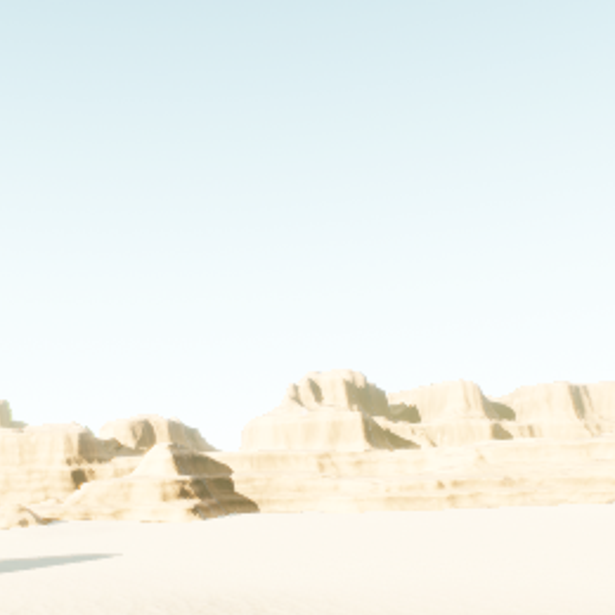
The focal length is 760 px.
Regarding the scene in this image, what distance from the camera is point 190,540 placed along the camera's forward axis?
199 ft

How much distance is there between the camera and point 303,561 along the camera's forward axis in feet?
145

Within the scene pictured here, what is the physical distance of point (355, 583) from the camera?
35432 millimetres

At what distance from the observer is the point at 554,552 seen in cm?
4615

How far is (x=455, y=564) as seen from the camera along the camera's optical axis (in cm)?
4163

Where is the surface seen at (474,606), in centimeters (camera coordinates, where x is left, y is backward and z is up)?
(-645, -2879, -1198)

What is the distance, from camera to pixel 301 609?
28.9 m

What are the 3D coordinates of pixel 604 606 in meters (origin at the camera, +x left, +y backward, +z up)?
(-11.16, -28.34, -11.64)

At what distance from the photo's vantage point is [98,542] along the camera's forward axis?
199ft

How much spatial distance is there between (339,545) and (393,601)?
79.5 feet

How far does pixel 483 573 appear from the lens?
124 feet

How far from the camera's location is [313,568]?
1613 inches

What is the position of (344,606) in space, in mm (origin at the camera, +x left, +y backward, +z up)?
(-1426, -29248, -12335)
